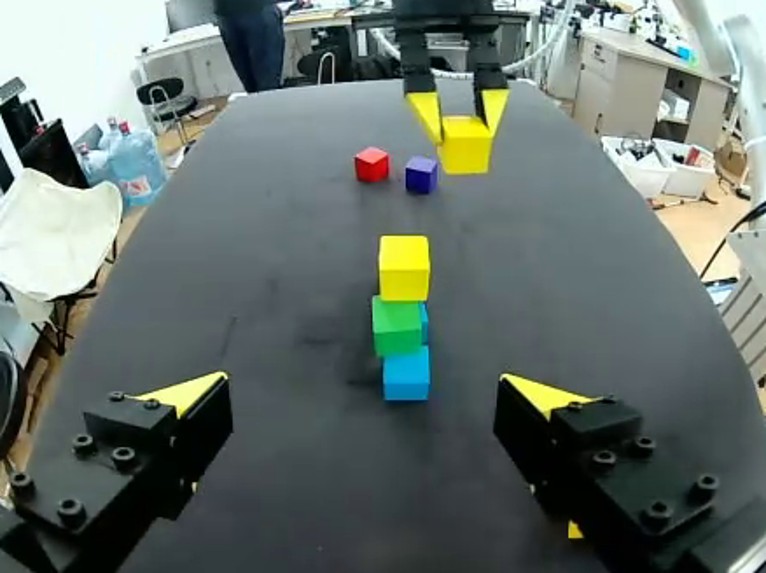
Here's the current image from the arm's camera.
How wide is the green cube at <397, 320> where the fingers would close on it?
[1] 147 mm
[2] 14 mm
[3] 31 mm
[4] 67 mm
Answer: 3
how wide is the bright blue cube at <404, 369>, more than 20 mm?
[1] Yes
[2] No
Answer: 1
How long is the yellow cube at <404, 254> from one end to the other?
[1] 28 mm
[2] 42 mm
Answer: 2
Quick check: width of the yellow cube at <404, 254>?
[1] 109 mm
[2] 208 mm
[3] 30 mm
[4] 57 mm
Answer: 3
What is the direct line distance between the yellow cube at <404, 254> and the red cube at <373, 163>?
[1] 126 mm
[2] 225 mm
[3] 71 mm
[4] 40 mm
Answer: 2
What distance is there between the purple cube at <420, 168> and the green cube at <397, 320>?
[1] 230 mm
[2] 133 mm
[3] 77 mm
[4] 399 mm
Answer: 1
